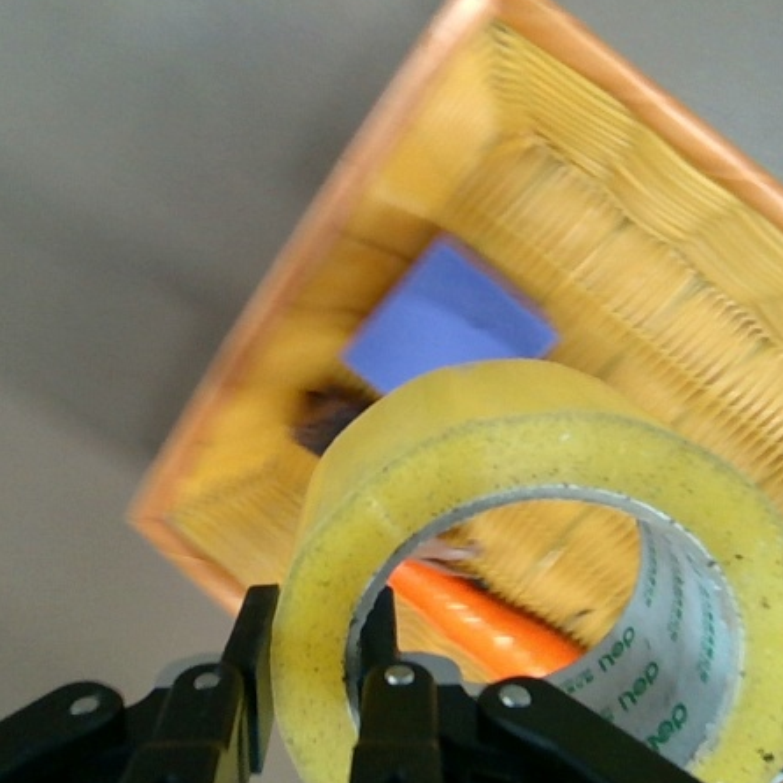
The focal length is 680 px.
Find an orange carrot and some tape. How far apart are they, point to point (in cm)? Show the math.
Orange carrot: pixel (511, 643), depth: about 33.5 cm
Tape: pixel (703, 669), depth: about 14.4 cm
Offset across the image: about 7.1 cm
Depth offset = 33.5 - 14.4 = 19.1 cm
Distance = sqrt(offset across the image^2 + depth offset^2) = sqrt(7.1^2 + 19.1^2) = 20.4 cm
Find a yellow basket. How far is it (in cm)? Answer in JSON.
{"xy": [696, 287], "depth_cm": 29.0}
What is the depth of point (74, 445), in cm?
39.6
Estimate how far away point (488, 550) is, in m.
0.349
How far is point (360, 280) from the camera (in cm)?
30.2
